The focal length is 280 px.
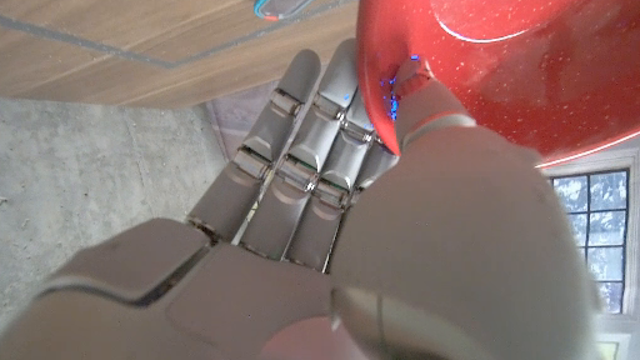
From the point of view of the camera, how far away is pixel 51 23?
269mm

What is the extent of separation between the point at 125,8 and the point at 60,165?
33.2cm

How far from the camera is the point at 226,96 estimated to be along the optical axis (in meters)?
0.701

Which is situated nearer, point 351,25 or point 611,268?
point 351,25

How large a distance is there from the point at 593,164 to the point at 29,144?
94.2cm

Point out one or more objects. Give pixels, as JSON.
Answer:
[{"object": "bowl", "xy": [561, 48]}]

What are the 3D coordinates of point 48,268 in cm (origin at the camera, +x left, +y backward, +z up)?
(41.8, -41.5, -12.6)

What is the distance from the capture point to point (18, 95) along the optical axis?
1.353ft

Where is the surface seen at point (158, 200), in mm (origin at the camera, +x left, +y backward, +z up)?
(365, -619, -44)

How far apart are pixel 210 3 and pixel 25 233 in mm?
414

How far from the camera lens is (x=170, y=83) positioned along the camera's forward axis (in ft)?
1.666

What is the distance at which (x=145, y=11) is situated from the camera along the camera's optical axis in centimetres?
28.5

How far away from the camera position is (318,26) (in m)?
0.418

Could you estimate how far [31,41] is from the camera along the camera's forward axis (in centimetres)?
29.1

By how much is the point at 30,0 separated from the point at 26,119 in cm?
29.4

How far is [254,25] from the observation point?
0.368 m

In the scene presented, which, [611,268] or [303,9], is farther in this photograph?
[611,268]

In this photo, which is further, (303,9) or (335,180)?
(303,9)
